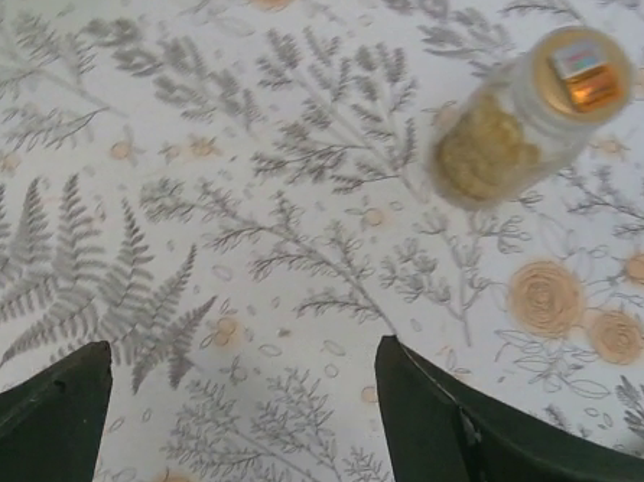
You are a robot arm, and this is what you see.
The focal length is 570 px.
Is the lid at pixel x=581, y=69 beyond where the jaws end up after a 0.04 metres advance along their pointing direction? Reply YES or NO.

YES

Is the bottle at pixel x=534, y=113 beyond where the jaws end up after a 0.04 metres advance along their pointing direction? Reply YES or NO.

YES

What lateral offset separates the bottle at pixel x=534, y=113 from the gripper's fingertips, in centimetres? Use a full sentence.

Measured sideways from the fingers, the position of the bottle at pixel x=534, y=113 is 10.6 centimetres to the right.

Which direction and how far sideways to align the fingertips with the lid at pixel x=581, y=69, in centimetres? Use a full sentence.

The lateral move that lines the hand up with the lid at pixel x=581, y=69 is 12.0 centimetres to the right.

